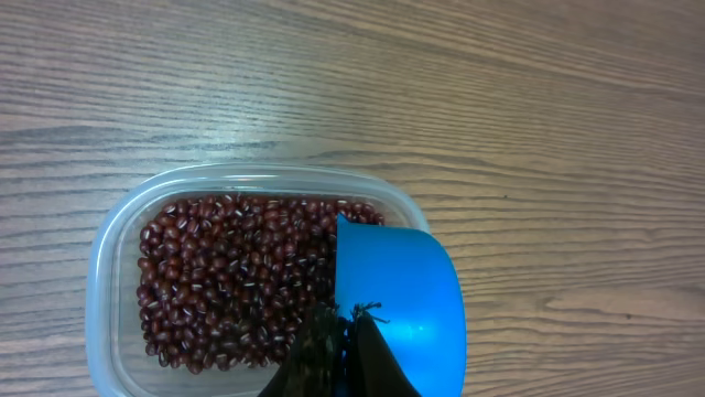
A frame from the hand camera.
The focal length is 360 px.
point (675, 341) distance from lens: 379 mm.
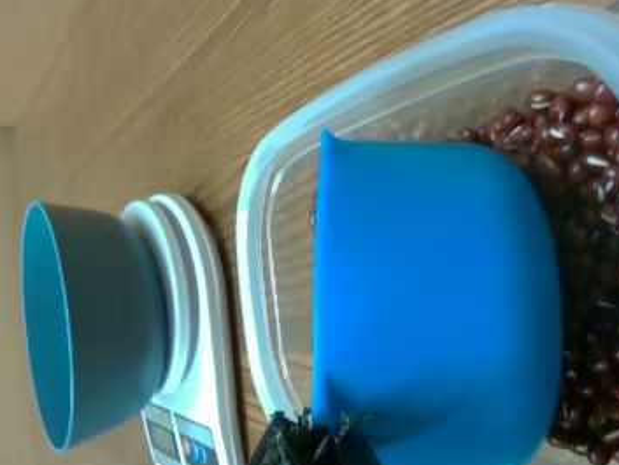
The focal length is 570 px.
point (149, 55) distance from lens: 494 mm.
